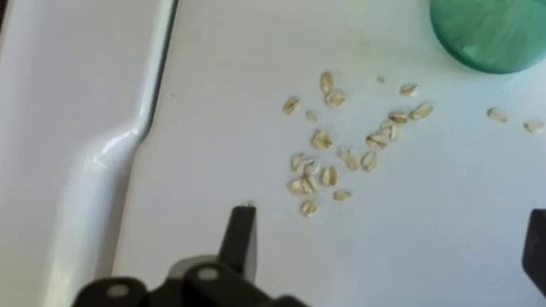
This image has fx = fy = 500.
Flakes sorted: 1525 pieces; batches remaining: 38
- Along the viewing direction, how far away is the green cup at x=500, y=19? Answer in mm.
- Around 193 millimeters.
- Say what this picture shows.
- Small pale flakes that look like oats are scattered on a white surface, with a green object at the top right and dark gripper parts along the edges.
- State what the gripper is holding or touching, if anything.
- The gripper does not appear to be holding anything.
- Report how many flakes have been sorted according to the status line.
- 1525 pieces
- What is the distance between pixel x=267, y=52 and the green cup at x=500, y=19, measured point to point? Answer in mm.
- Around 106 millimeters.
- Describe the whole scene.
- A white surface has a loose scatter of small, pale flakes resembling oats across its middle and right side. A translucent green, rounded object is partly visible at the top right, and a glossy white raised edge runs down the left. Black gripper parts show at the bottom and the right edge.
